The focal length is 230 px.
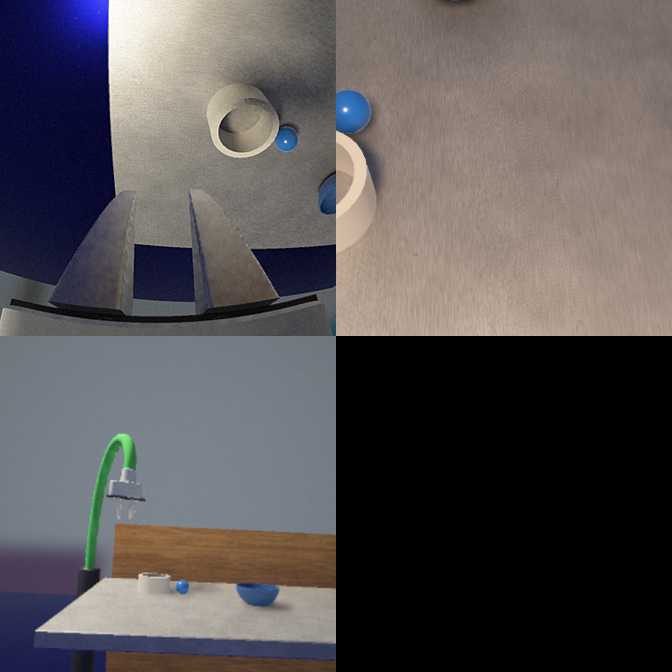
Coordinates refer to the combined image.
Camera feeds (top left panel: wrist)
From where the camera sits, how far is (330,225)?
1.799 feet

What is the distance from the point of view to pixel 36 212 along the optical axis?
2.088 metres

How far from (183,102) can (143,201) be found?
0.234 meters

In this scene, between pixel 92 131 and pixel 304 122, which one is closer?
pixel 304 122

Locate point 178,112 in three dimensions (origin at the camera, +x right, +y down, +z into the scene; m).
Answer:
(0.016, -0.080, 0.333)

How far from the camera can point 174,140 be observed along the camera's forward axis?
36.7 cm

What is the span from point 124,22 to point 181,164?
245 mm

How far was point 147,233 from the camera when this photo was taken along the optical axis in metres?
0.557

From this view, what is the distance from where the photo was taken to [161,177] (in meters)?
0.424

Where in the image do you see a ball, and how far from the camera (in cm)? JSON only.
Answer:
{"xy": [286, 139], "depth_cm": 31.5}

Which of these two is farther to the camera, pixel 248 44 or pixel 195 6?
pixel 248 44

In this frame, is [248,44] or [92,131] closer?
[248,44]

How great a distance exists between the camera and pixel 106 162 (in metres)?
1.602

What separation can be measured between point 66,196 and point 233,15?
196.3cm

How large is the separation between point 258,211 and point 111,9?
47.8cm

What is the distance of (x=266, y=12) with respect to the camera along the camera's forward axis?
22.5 centimetres

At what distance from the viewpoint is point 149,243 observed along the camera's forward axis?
0.595 m

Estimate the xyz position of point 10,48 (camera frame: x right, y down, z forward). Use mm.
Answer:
(-911, -696, 1005)
